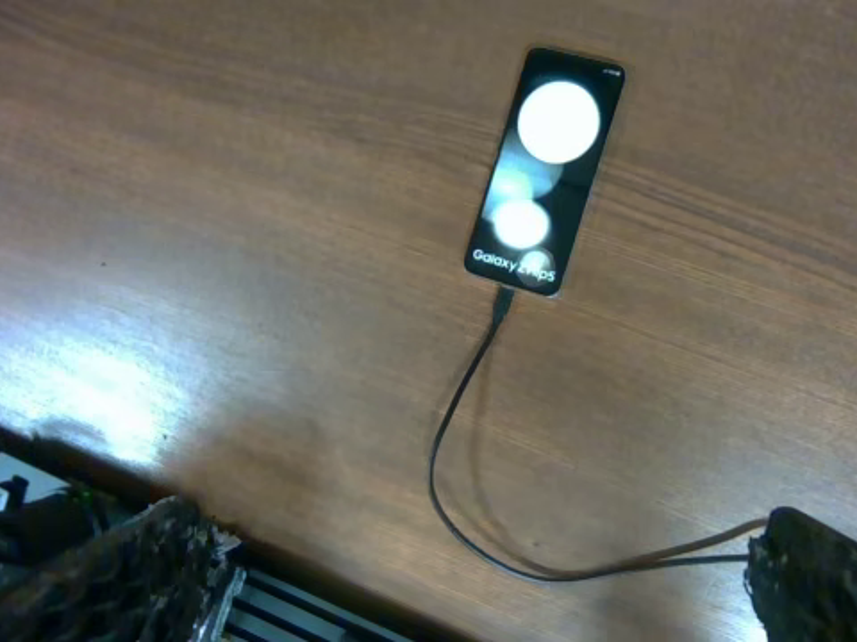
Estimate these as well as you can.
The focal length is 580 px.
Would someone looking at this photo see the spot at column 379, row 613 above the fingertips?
no
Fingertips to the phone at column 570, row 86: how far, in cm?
roughly 37.2 cm
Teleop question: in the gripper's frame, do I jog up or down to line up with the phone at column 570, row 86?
up
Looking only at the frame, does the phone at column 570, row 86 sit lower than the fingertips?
no
